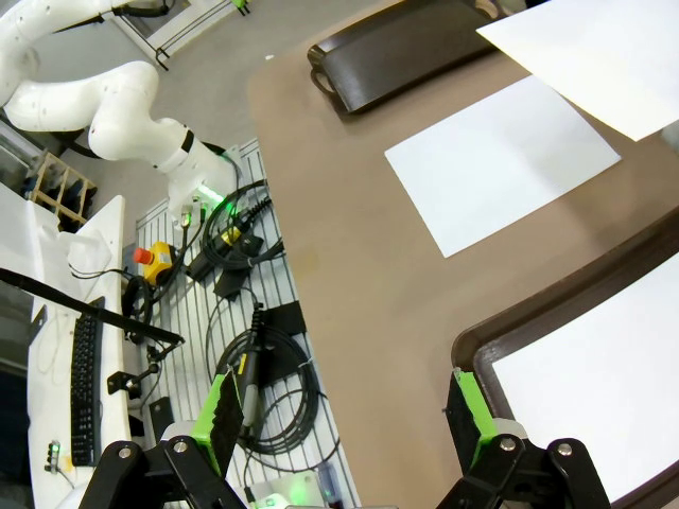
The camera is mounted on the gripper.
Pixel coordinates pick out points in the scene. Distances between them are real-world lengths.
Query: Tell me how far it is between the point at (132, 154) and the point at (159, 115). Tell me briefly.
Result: ~2874 mm
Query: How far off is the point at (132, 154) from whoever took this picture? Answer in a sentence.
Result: The depth is 678 mm.
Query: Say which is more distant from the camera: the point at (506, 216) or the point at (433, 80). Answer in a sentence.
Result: The point at (433, 80) is farther.
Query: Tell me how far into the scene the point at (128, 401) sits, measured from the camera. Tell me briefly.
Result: Somewhere near 779 mm.
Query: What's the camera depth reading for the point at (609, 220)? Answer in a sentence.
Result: It's roughly 400 mm from the lens.
